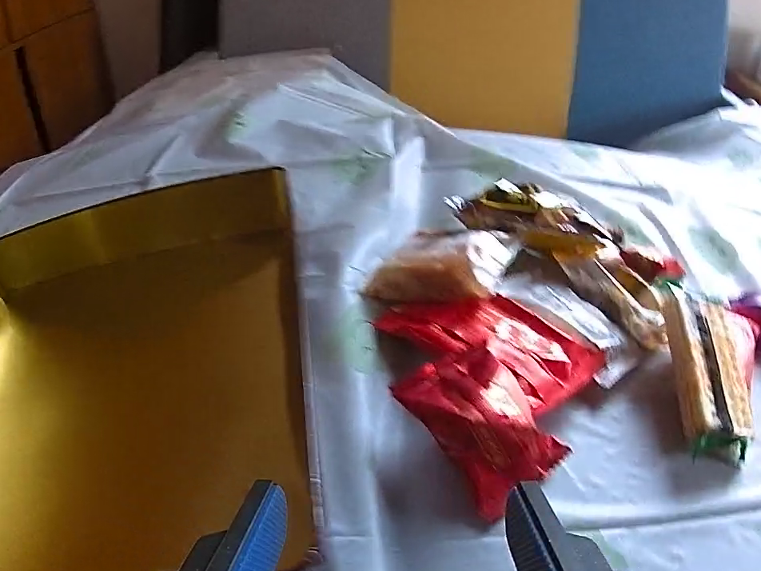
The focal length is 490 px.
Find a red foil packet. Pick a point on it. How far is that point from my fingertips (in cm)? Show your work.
Where the fingertips would meet: pixel (393, 486), depth ≈ 13.1 cm
Red foil packet: pixel (466, 397), depth ≈ 21.5 cm
Ahead = object depth - fingertip depth = 21.5 - 13.1 = 8.4 cm
Right of the fingertips ≈ 3.2 cm
Down from the fingertips ≈ -1.7 cm
Total distance = sqrt(ahead^2 + right^2 + down^2) = sqrt(8.4^2 + 3.2^2 + (-1.7)^2) = 9.1 cm
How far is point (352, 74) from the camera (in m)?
0.781
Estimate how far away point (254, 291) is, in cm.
30.0
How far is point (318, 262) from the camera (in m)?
0.311
